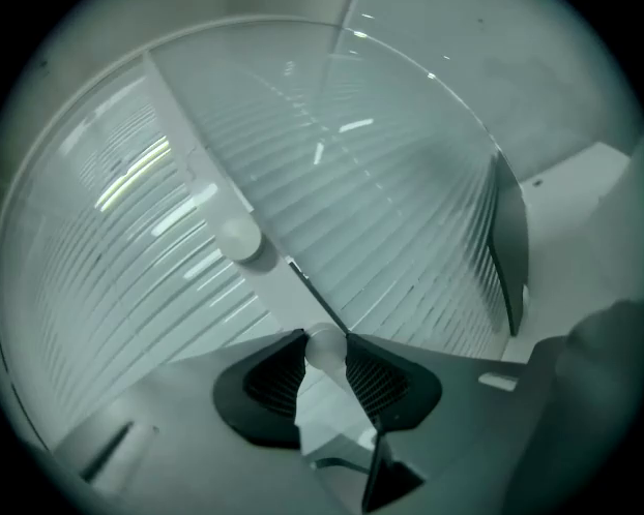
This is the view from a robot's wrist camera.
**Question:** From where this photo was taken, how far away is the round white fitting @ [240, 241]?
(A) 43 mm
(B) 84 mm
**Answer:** B

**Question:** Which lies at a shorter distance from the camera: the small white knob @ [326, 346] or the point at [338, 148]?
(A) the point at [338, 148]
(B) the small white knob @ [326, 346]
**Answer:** B

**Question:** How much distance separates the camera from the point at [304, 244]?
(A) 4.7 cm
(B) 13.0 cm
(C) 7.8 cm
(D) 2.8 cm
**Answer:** B

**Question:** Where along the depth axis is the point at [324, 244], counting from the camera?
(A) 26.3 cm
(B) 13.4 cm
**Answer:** B

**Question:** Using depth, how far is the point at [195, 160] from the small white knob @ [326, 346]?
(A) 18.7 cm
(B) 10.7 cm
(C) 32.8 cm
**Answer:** A

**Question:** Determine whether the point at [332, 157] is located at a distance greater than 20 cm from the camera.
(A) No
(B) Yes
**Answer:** A

